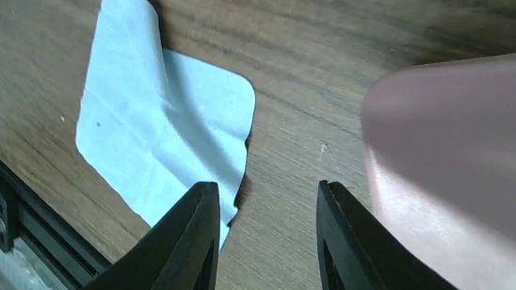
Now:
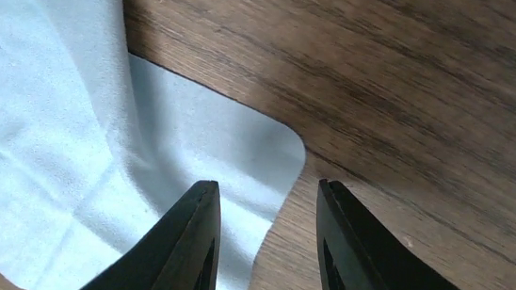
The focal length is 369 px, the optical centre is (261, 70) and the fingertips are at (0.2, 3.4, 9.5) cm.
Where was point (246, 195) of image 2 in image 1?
[230, 126]
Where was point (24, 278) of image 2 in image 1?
[137, 205]
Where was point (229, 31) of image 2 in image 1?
[206, 26]
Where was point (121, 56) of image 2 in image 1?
[158, 50]
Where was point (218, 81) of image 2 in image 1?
[205, 54]
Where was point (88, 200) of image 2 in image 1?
[159, 144]
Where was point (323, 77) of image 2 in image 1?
[253, 42]
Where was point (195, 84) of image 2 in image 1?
[195, 59]
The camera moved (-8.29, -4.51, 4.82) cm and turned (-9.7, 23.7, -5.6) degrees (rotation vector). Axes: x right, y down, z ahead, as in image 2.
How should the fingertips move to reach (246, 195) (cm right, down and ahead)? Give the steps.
Same point in image 1: (230, 126)
Lens distortion: small
Corrected for the turn = (230, 126) rotated by (9.7, -23.7, 5.6) degrees = (59, 54)
Shift in x = 59 - 246 = -187 px
Pixels from centre = 59 - 261 = -202 px
Depth = (focal length × move right - pixels from centre × move ahead) / shift = (369 × (-8.29) - (-202) × 4.82) / (-187) = (-3059.01 - (-973.64)) / (-187) = -2085.37 / (-187) = 11.2 cm
Right of the camera = (x - centre x) × depth / focal length = (246 - 261) × 11.2 / 369 = -0.5 cm
Down from the camera = (y - centre y) × depth / focal length = (195 - 70) × 11.2 / 369 = 3.8 cm
From the fingertips = (right, down, depth) - fingertips = (-0.5, 3.8, 11.2) - (0.2, 3.4, 9.5) = (-0.7, 0.4, 1.7) cm
Would closing now pinch that exact spot? maybe
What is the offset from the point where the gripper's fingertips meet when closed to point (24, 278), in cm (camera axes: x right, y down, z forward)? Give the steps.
Same point in image 1: (137, 205)
Lens distortion: small
Corrected for the turn = (137, 205) rotated by (9.7, -23.7, 5.6) degrees = (-75, 140)
Shift in y = 140 - 278 = -138 px
Pixels from centre = 140 - 70 = 70 px
Depth = (focal length × move down - pixels from centre × move ahead) / shift = (369 × (-4.51) - 70 × 4.82) / (-138) = (-1664.19 - 337.4) / (-138) = -2001.59 / (-138) = 14.5 cm
Right of the camera ≈ -9.4 cm
Down from the camera ≈ 8.3 cm
From the fingertips = (right, down, depth) - fingertips = (-9.4, 8.3, 14.5) - (0.2, 3.4, 9.5) = (-9.6, 4.9, 5.0) cm
Would closing now pinch that exact spot? no
